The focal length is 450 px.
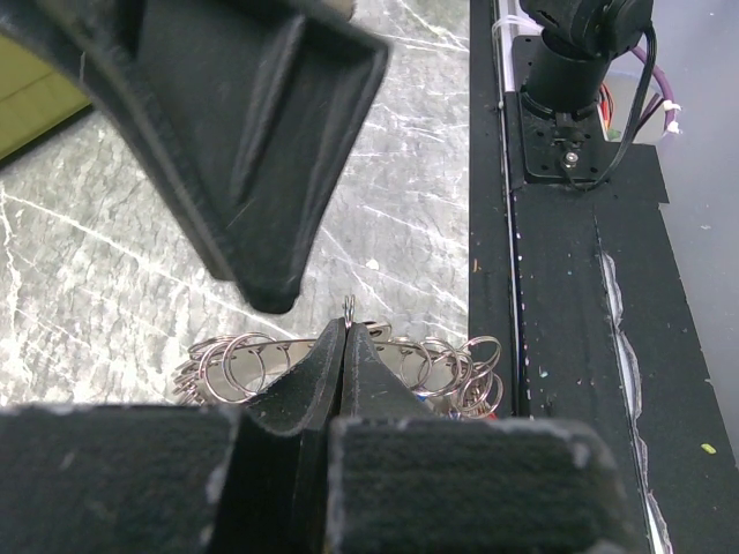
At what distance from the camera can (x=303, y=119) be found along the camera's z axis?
0.119 m

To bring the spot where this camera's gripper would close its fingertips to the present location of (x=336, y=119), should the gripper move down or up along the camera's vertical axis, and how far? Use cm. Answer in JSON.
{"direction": "up", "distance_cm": 6.1}

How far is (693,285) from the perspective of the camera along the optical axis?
32.1 centimetres

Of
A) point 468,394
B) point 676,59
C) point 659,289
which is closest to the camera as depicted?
point 468,394

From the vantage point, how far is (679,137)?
15.56 inches

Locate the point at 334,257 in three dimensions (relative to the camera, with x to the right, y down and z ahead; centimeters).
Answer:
(-2.6, -1.7, 35.2)

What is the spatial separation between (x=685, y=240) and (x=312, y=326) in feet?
0.947

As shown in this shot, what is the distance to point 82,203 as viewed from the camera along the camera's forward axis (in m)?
0.392

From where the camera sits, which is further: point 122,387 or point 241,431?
point 122,387

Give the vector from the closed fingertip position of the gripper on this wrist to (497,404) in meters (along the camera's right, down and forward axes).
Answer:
(0.087, 0.061, 0.134)

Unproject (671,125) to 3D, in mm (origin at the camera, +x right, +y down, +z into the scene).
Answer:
(271, -138, 399)

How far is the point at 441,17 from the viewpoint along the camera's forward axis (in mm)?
513

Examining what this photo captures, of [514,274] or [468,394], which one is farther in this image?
[514,274]

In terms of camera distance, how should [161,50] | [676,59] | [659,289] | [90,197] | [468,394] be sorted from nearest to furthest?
[161,50] → [468,394] → [659,289] → [90,197] → [676,59]

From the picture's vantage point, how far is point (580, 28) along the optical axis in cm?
31.6

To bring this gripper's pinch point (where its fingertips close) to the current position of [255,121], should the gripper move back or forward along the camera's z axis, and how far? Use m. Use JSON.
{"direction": "back", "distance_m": 0.036}

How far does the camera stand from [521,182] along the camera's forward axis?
378 millimetres

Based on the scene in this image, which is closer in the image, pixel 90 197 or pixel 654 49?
pixel 654 49

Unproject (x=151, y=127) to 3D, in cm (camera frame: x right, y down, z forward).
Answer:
(-4.9, -3.4, 10.1)

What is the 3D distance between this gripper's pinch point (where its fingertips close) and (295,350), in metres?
0.166

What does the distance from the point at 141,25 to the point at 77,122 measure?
437 mm

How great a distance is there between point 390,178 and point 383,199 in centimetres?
2.4

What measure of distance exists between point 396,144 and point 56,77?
308 mm

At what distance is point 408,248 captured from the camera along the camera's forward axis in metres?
0.353

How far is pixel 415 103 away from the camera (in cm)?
43.9

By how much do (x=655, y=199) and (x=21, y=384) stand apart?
49.4 centimetres
